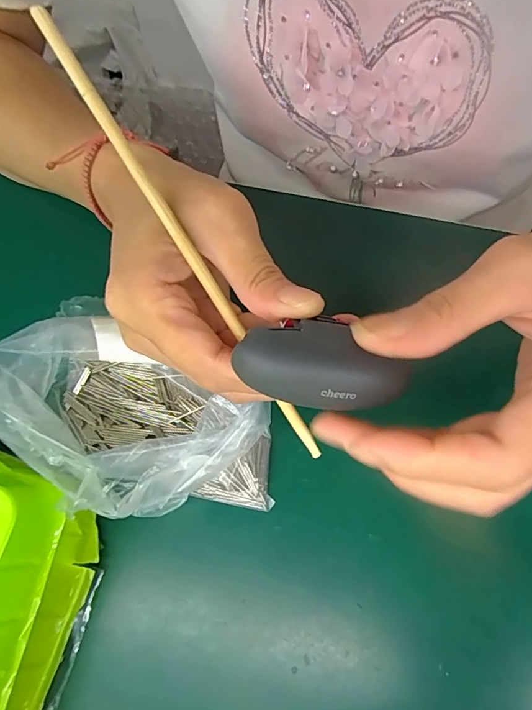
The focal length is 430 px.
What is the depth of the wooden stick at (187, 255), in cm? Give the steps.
Opposite edges: (32, 6), (317, 456)
Physical size ≈ 20.7 cm
Size in pixels = √((317 - 32)² + (456 - 6)²) = 533 px
Depth = focal length · physical size / size in pixels = 430 · 20.7 / 533 = 16.7 cm
